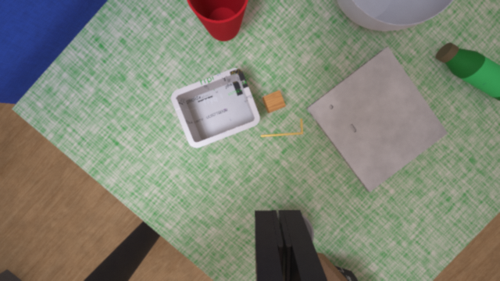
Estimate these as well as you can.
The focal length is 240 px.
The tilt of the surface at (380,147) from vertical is 90 degrees.
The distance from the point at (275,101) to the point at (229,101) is 3.2 in.
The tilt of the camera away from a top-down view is 5 degrees.
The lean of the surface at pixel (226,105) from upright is 90 degrees.
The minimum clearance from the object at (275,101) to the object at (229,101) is 0.8 in.
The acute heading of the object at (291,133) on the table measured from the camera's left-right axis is 4 degrees.
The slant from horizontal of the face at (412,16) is 63 degrees.
